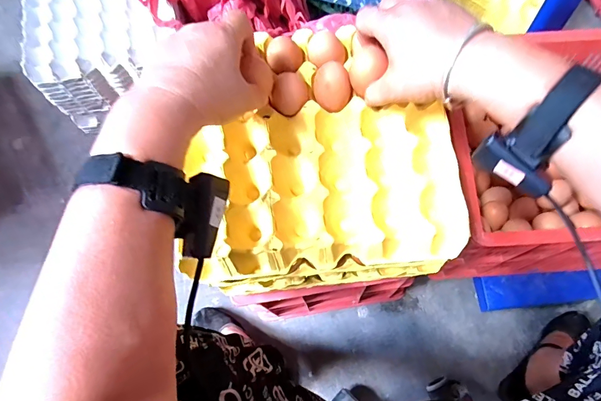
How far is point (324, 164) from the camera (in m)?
0.381
